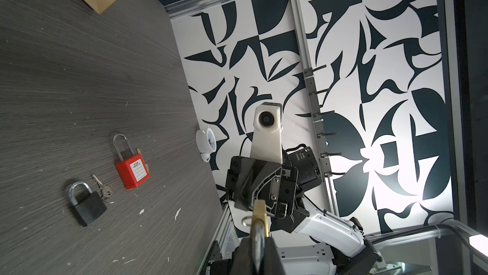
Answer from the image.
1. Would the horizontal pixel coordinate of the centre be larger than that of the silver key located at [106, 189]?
yes
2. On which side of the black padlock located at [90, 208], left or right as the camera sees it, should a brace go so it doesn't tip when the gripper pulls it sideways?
right
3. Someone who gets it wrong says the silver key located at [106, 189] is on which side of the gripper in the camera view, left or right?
right
